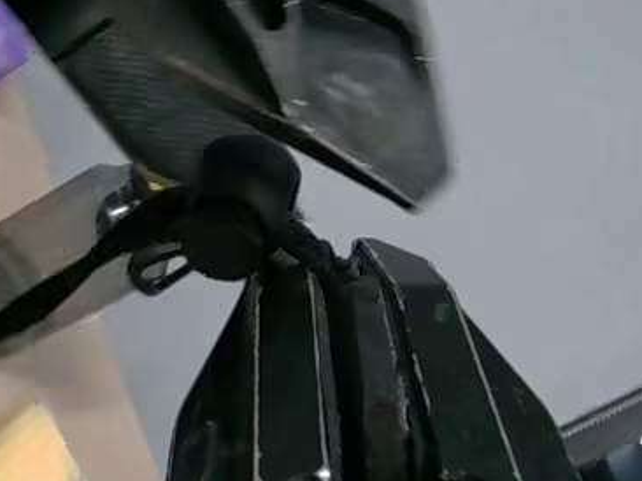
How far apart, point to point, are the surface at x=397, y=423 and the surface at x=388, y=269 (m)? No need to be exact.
~0.02 meters
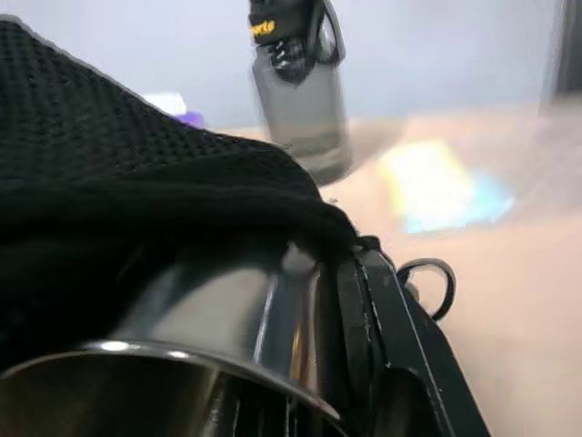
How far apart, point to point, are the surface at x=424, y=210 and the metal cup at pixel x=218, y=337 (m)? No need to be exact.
~0.25 meters
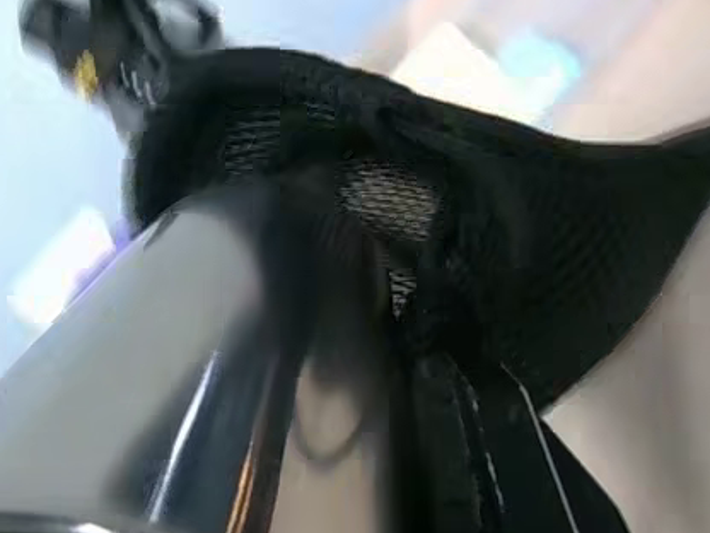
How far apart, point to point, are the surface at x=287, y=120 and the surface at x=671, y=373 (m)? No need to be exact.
~0.13 meters
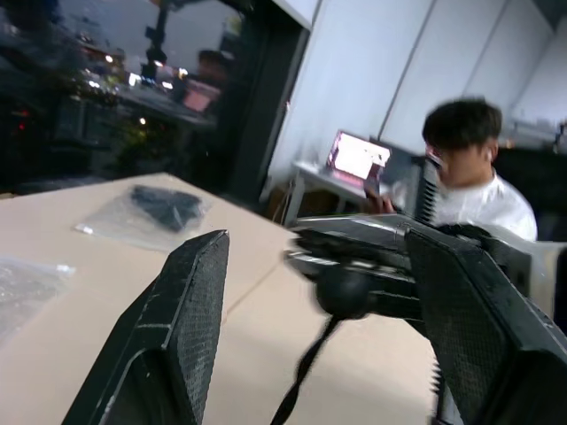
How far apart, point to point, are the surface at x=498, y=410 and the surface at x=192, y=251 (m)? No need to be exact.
~0.07 meters
